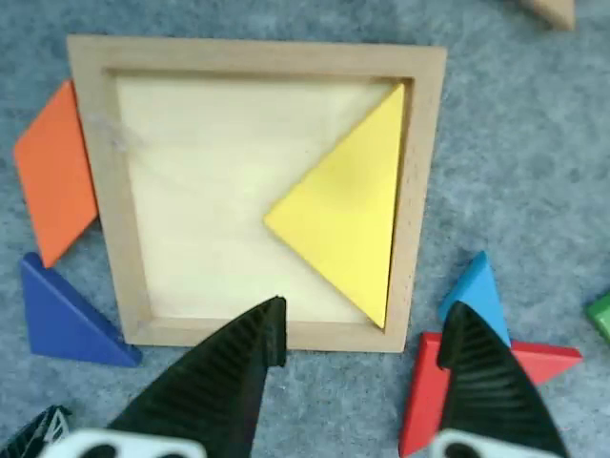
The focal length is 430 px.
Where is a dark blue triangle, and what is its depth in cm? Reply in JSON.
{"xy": [62, 319], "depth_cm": 18.2}
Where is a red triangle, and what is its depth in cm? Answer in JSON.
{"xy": [553, 362], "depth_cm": 18.4}
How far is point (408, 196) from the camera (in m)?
0.16
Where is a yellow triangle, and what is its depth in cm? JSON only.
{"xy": [347, 223], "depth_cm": 16.2}
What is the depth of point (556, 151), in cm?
15.7
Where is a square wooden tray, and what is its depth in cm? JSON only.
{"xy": [258, 57], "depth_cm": 14.0}
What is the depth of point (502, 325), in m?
0.18
